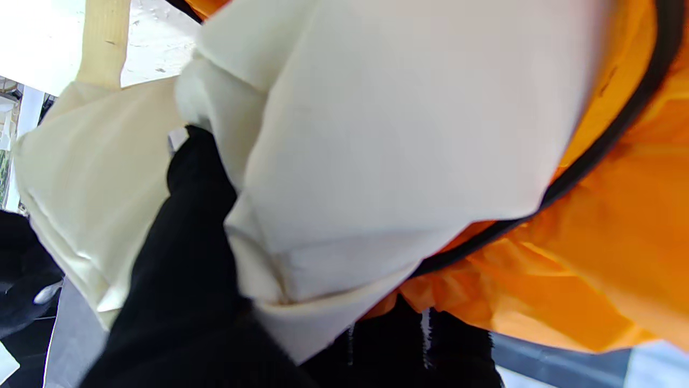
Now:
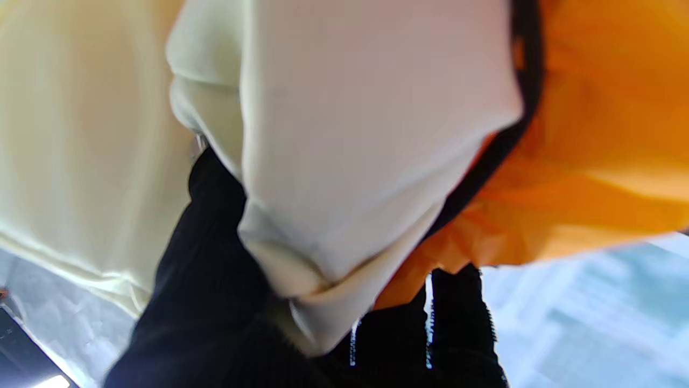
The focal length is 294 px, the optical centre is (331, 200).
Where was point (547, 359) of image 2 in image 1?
out of view
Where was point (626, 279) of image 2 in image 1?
out of view
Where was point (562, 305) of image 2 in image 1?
out of view
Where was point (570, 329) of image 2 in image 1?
out of view
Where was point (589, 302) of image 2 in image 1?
out of view
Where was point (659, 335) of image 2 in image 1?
out of view
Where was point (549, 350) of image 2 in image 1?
out of view
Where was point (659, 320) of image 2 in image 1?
out of view
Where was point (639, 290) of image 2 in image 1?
out of view
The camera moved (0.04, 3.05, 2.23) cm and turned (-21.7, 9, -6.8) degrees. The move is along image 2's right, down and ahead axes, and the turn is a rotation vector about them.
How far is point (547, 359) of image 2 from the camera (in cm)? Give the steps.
In image 1: out of view, so can't triangulate
Estimated depth: about 44.4 cm
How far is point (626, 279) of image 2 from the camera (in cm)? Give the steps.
In image 1: out of view, so can't triangulate
Estimated depth: about 40.5 cm
